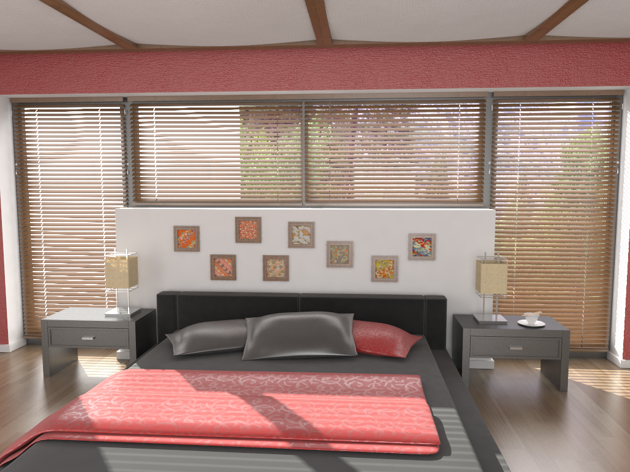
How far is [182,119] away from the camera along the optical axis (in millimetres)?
4482

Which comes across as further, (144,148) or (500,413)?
(144,148)

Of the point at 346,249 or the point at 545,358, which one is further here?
the point at 346,249

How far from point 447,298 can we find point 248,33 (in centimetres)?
235

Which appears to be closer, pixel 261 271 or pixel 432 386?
pixel 432 386

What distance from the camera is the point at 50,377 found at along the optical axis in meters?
3.95

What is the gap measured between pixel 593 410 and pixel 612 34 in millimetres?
2397

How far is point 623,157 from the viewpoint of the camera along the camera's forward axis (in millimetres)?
4154

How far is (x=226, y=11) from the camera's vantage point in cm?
299

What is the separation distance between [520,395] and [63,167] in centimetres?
392

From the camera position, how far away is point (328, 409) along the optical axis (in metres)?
2.51

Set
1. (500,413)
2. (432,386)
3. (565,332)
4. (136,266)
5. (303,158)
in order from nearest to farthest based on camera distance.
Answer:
(432,386), (500,413), (565,332), (136,266), (303,158)

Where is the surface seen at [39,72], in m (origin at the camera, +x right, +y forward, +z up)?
(-2.17, 4.30, 1.29)

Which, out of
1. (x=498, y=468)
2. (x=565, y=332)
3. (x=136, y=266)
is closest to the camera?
(x=498, y=468)

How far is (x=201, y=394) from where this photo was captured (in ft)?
8.83

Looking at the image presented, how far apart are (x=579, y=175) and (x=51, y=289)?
444cm

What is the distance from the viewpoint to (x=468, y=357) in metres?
3.69

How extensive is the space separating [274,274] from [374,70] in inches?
67.6

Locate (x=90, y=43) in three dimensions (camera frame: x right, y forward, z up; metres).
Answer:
(-1.58, 3.83, 1.35)

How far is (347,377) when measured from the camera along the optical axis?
2.95 meters

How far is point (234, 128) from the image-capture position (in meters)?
4.46

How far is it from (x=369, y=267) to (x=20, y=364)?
9.19ft

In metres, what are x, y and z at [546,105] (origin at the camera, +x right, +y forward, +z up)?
(1.77, 4.18, 1.00)
